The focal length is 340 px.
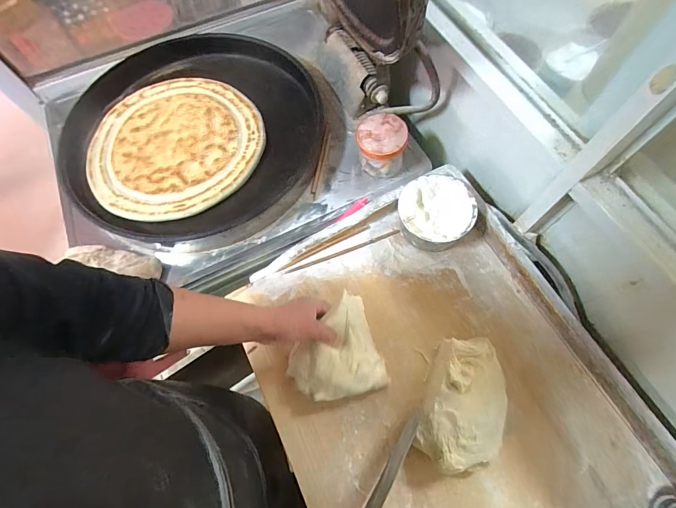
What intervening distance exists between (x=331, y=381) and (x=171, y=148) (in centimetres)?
59.5

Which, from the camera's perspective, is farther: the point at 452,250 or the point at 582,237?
the point at 452,250

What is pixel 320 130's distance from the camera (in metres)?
0.78

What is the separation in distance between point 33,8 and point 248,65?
74.35 inches

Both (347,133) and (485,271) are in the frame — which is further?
(347,133)

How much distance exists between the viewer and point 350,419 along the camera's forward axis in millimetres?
556

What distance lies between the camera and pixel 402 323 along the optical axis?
60.4 cm

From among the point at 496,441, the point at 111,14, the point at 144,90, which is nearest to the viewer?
the point at 496,441

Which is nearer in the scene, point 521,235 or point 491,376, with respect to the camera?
point 491,376

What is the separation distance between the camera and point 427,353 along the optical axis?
584mm

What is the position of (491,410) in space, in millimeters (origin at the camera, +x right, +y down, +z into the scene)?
(216, 220, 483)

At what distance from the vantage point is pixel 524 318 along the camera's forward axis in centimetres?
59.1

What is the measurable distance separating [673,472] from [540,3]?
923 mm

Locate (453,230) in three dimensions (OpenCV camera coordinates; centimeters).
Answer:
(20.0, -4.0, 59.2)

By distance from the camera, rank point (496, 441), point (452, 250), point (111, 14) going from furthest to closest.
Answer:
1. point (111, 14)
2. point (452, 250)
3. point (496, 441)

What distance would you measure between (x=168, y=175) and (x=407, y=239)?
0.51 meters

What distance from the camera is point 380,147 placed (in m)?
0.65

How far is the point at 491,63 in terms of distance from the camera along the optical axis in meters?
0.52

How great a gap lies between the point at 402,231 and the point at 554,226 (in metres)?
0.25

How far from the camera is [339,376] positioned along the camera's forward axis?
51.4cm

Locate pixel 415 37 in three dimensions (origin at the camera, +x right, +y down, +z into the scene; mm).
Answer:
(102, -286, 452)

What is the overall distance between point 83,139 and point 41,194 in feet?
5.05

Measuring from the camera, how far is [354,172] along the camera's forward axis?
0.73 meters
